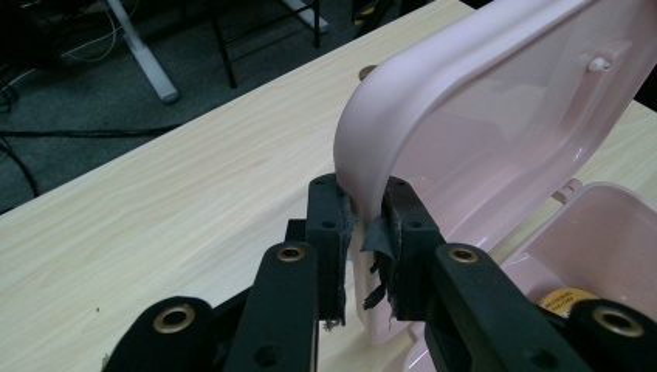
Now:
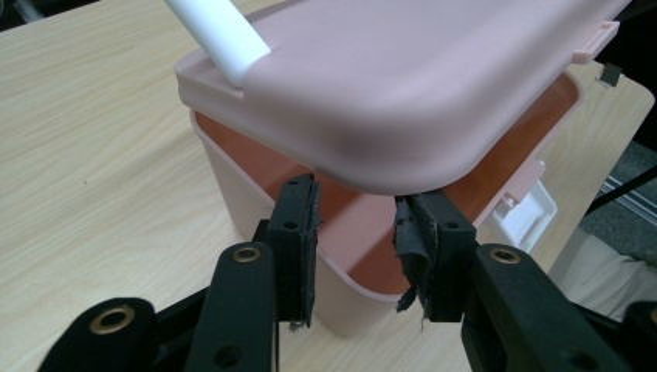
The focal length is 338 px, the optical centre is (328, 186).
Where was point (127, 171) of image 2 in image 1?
hidden
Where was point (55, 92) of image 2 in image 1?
[201, 214]
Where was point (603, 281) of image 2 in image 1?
out of view
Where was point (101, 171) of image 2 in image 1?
hidden
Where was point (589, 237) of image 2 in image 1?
out of view
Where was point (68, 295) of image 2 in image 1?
out of view
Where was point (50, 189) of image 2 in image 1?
hidden
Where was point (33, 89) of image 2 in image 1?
[183, 210]
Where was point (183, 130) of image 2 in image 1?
hidden
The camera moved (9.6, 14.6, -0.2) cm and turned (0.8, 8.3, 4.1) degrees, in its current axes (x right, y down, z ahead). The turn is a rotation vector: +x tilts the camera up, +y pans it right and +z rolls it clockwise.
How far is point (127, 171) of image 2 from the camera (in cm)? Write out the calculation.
Match in image 1: hidden, so can't triangulate
Depth ≈ 30.6 cm
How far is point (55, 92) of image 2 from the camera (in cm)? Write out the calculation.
Match in image 1: (201, 214)
Lens distortion: small
With the camera's turn undone = (201, 214) rotated by (-0.8, -8.3, -4.1) degrees = (144, 232)
Disparity in y = 232 − 92 = 140 px
Pixels from centre = 232 − 186 = 46 px
Depth = (focal length × move down − pixels from centre × move ahead) / disparity = (338 × 14.6 − 46 × (-0.2)) / 140 = (4934.8 − (-9.2)) / 140 = 4944 / 140 = 35.3 cm
